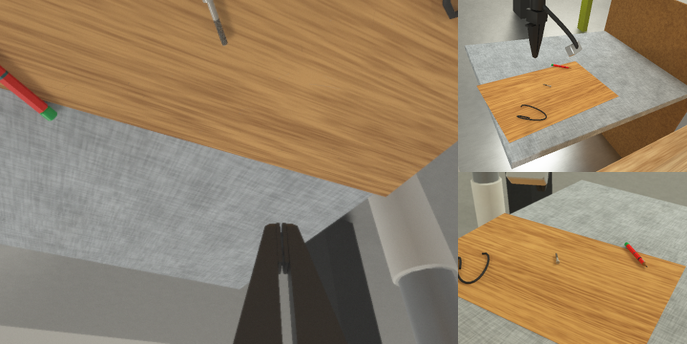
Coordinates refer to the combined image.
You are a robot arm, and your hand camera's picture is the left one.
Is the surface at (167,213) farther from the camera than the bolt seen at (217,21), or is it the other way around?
surface at (167,213)

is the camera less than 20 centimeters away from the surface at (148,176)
no

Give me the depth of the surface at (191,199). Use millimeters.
345

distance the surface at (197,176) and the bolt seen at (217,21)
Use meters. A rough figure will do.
0.16

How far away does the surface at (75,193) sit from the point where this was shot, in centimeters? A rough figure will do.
34

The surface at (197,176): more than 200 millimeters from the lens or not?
yes

